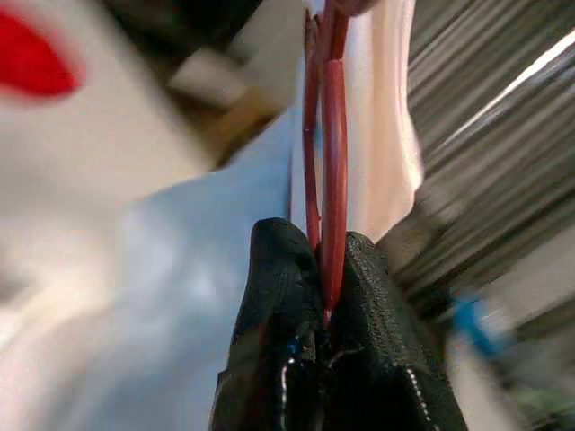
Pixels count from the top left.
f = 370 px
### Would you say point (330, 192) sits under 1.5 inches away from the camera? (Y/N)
N

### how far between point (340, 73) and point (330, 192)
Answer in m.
0.02 meters

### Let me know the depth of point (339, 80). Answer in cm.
7 centimeters

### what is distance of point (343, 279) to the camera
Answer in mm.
69 millimeters

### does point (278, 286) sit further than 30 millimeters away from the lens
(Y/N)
Y

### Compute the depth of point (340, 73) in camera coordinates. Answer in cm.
7 centimeters

